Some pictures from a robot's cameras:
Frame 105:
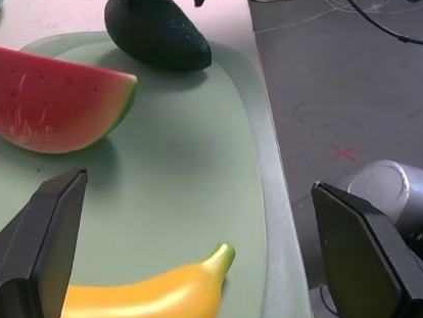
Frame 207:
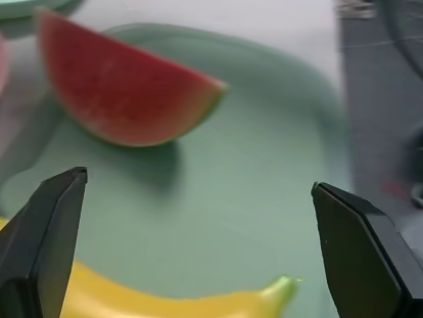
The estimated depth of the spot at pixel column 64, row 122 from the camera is 27.0 cm.
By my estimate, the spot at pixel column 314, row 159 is 29.1 cm from the camera.
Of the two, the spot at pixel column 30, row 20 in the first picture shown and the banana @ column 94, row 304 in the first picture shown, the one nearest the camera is the banana @ column 94, row 304 in the first picture shown.
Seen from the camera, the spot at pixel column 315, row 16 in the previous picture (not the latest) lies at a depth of 209.2 cm.
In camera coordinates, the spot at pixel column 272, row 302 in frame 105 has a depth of 21.1 cm.
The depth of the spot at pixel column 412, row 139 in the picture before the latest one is 151.5 cm.
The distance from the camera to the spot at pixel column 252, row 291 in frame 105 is 21.2 cm.
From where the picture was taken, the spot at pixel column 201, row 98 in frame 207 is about 21.8 cm away.
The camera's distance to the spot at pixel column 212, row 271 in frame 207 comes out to 21.8 cm.
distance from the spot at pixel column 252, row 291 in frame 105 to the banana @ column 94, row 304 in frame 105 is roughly 8.6 cm
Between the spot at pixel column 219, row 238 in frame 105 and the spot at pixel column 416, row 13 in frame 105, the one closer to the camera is the spot at pixel column 219, row 238 in frame 105.
